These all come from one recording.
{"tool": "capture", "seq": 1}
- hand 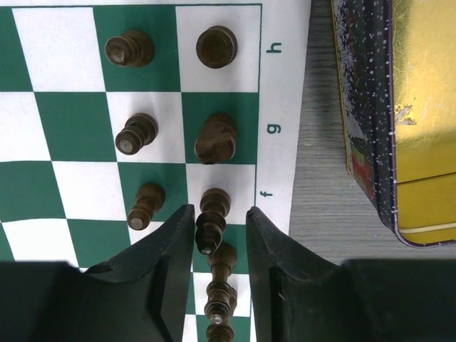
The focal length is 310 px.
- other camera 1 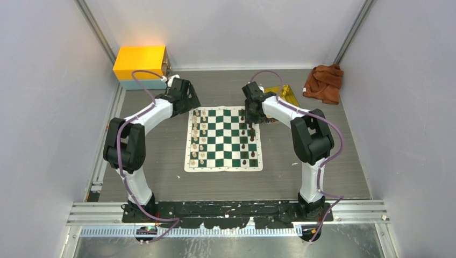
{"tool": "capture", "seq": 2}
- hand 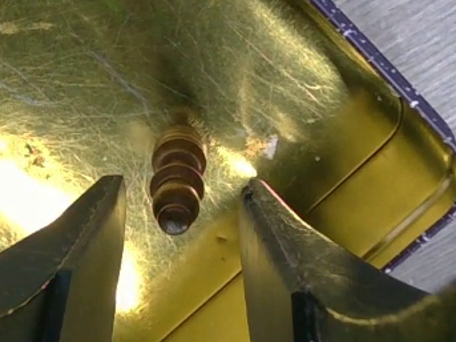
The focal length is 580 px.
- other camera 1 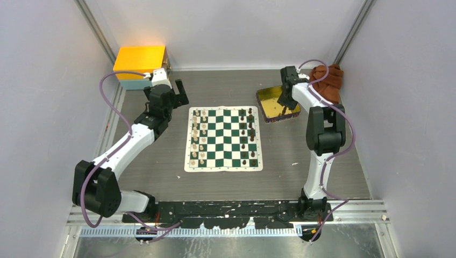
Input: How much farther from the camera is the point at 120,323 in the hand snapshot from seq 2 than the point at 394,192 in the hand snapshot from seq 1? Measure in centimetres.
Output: 10.4 cm
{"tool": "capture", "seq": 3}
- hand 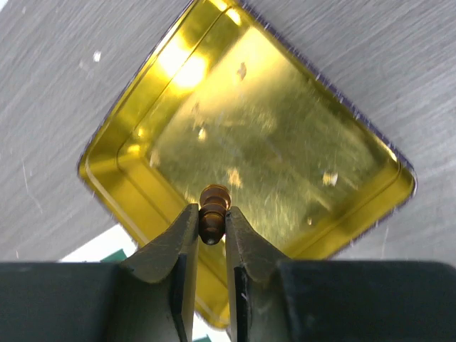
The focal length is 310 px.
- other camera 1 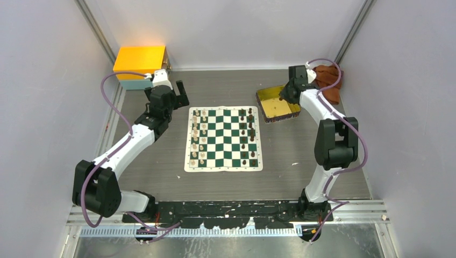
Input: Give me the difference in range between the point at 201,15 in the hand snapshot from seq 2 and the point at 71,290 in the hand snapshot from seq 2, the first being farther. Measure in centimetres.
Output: 8.5 cm
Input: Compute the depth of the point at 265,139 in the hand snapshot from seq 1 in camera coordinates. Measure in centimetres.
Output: 15.6 cm
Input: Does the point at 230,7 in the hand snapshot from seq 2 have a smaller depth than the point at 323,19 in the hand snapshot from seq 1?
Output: no
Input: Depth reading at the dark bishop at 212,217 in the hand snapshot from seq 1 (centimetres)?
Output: 14.4 cm
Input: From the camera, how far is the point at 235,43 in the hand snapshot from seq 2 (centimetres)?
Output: 17.0 cm
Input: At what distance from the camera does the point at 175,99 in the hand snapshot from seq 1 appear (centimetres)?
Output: 15.0 cm
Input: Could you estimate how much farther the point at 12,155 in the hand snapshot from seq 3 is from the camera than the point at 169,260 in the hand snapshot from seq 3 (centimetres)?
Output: 25.1 cm
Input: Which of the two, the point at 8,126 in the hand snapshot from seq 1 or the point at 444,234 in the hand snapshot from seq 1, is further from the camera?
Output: the point at 8,126 in the hand snapshot from seq 1
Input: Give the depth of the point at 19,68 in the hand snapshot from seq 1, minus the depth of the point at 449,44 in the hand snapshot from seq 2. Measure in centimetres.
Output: -3.1 cm
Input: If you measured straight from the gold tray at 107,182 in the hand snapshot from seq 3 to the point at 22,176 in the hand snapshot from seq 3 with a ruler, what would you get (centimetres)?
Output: 16.0 cm
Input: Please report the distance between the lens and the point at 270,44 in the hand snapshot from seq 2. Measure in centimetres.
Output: 17.1 cm
